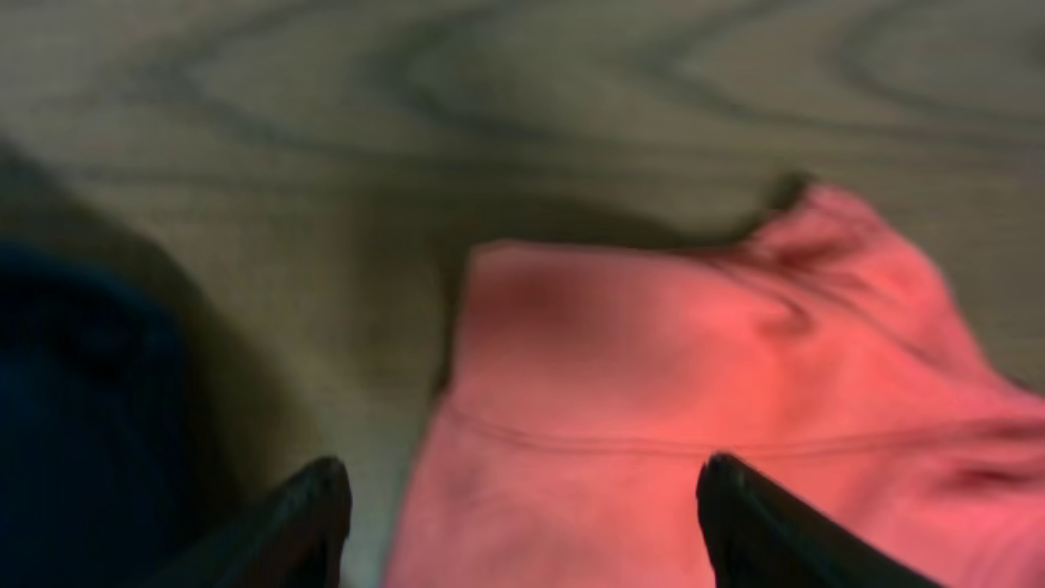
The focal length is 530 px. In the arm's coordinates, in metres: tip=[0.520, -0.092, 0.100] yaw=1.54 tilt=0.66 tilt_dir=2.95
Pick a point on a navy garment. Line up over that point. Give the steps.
Navy garment: pixel (95, 482)
Where the gripper would land: (488, 439)
Offset right in the picture ~ -0.100 m
Offset up in the picture ~ -0.007 m
Picture right, in the arm's axes = (cos(yaw), sin(yaw)) = (cos(1.54), sin(1.54)) = (0.031, 1.000)
Picture up, in the arm's axes = (-sin(yaw), cos(yaw)) = (-1.000, 0.031)
Move = offset right * picture right + offset up * picture up = -0.100 * (0.031, 1.000) + (-0.007) * (-1.000, 0.031) = (0.004, -0.100) m
New position = tip + move = (0.520, -0.092) + (0.004, -0.100) = (0.524, -0.192) m
Distance to move = sqrt(0.004**2 + (-0.100)**2) = 0.100 m
Lined up before the move (within 0.02 m)? 0.100 >= 0.02, so no
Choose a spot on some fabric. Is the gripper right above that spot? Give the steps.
Fabric: pixel (778, 350)
Where the gripper would land: (488, 439)
Offset right in the picture ~ 0.114 m
Offset up in the picture ~ 0.035 m
Picture right, in the arm's axes = (cos(yaw), sin(yaw)) = (cos(1.54), sin(1.54)) = (0.031, 1.000)
Picture up, in the arm's axes = (-sin(yaw), cos(yaw)) = (-1.000, 0.031)
Move = offset right * picture right + offset up * picture up = 0.114 * (0.031, 1.000) + 0.035 * (-1.000, 0.031) = (-0.031, 0.115) m
New position = tip + move = (0.520, -0.092) + (-0.031, 0.115) = (0.489, 0.023) m
Distance to move = sqrt((-0.031)**2 + 0.115**2) = 0.119 m
Lined up (within 0.02 m)? 0.119 >= 0.02, so no
